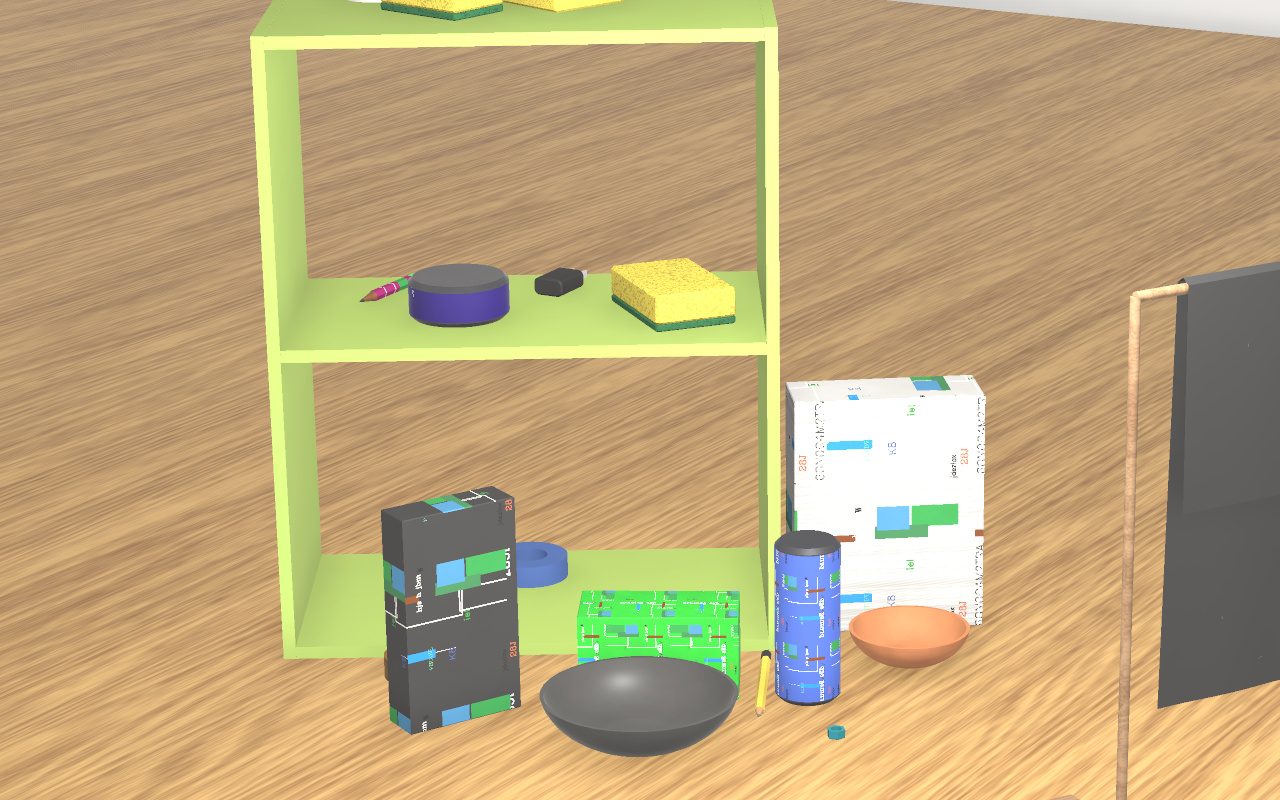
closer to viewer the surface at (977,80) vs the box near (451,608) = The box near (451,608).
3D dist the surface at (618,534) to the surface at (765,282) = 0.4 meters.
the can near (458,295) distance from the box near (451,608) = 0.3 meters.
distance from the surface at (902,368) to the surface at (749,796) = 1.1 meters.
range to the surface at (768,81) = 2.5 meters.
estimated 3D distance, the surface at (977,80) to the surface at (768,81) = 2.5 meters.
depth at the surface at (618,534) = 3.0 meters.
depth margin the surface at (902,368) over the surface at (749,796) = 1.1 meters.
